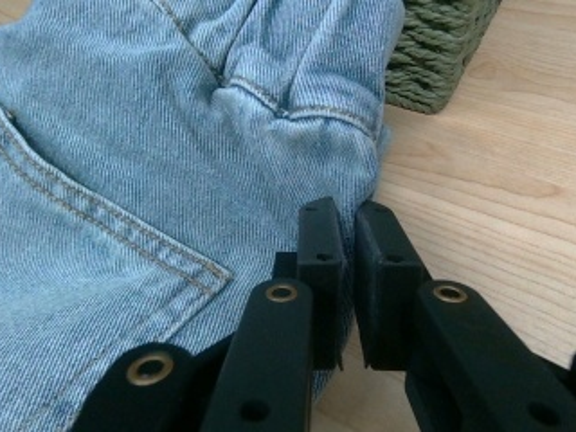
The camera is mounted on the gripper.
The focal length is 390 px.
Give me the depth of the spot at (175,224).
around 14.5 centimeters
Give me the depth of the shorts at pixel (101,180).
around 16.0 centimeters
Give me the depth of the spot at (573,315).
around 12.5 centimeters
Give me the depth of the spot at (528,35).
around 19.7 centimeters
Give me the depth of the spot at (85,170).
around 16.3 centimeters
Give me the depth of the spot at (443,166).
around 16.1 centimeters
